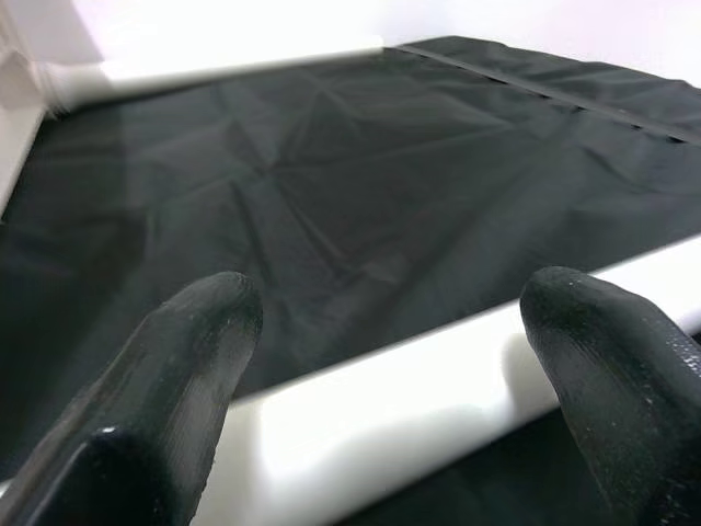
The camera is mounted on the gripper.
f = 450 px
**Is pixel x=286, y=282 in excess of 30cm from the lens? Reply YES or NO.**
NO

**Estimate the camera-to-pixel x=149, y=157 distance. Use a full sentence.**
From the viewpoint of this photo, pixel x=149, y=157 is 31.7cm away.

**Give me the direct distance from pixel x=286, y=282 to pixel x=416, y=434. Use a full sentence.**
The actual distance between pixel x=286, y=282 and pixel x=416, y=434 is close to 10.1cm.

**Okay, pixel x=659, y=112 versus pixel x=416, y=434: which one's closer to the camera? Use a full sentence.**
Of pixel x=659, y=112 and pixel x=416, y=434, the camera is closer to pixel x=416, y=434.

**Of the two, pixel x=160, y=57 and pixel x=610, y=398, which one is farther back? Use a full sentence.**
Comparing how far pixel x=160, y=57 and pixel x=610, y=398 are from the camera, the farther is pixel x=160, y=57.

